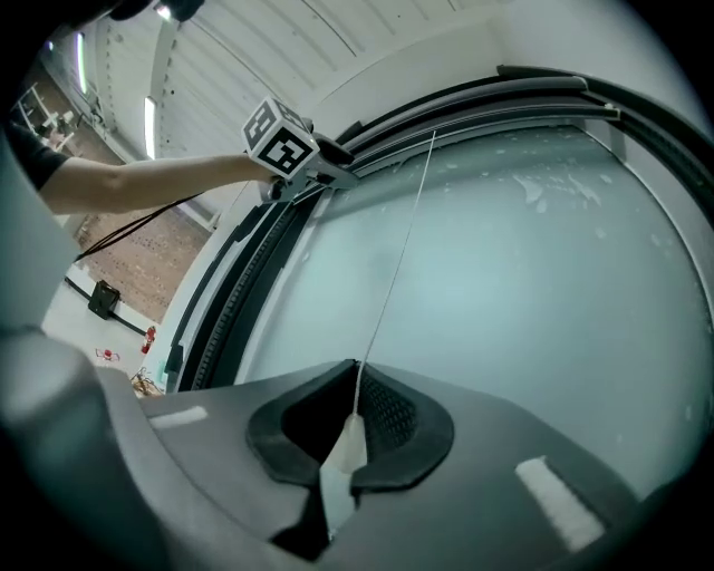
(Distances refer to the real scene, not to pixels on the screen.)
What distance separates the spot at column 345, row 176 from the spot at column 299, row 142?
11.6 cm
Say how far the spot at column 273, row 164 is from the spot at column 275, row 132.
4.1 cm
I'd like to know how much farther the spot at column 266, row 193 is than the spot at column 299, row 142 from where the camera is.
8.9 cm
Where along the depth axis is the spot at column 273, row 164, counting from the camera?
17.2 cm
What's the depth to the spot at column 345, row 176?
26.5 cm
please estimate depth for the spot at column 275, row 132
13.9 cm
